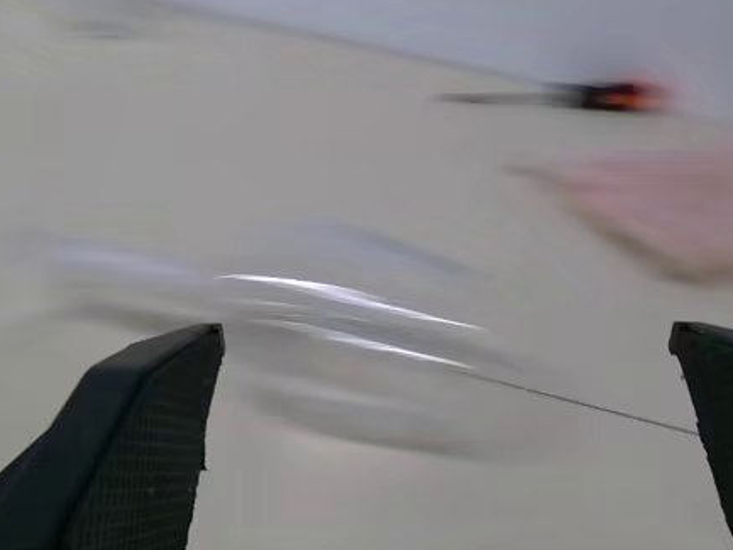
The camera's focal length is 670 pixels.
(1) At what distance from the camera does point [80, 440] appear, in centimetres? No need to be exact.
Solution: Depth: 6 centimetres.
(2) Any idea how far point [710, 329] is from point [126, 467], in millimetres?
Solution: Somewhere around 78 millimetres.
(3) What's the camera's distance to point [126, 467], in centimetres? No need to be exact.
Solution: That's 7 centimetres.
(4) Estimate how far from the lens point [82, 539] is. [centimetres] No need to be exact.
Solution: The camera is 6 centimetres from point [82, 539].
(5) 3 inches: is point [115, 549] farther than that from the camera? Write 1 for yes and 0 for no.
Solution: 0
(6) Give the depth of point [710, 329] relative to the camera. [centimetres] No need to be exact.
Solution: I'd estimate 9 centimetres.
